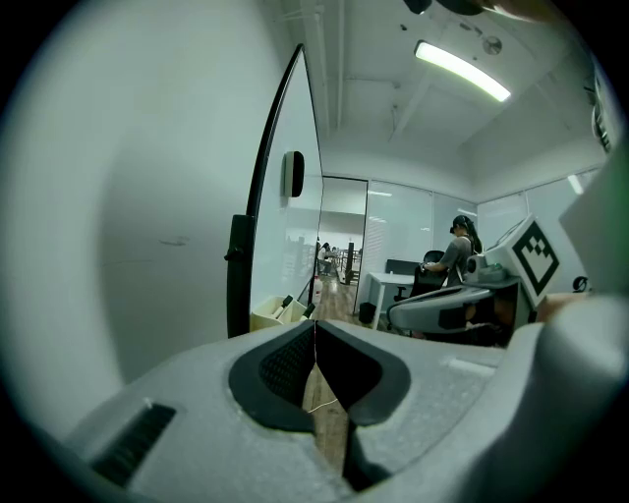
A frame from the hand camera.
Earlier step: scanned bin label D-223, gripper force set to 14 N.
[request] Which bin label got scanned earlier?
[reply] The scanned bin label was D-223.
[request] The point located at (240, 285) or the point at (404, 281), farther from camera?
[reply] The point at (404, 281) is further.
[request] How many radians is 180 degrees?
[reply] 180 degrees is pi radians, about 3.1416.
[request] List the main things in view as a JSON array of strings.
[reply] ["gripper jaws", "whiteboard", "person with a dark ponytail", "white table", "office chair", "ceiling light", "black-and-white square marker", "doorway"]
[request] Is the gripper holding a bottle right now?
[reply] No, the jaws are empty.
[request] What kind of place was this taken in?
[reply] It's an indoor office-type room with white walls and a wood-look floor.
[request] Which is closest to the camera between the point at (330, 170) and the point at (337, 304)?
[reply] That would be the point at (330, 170).
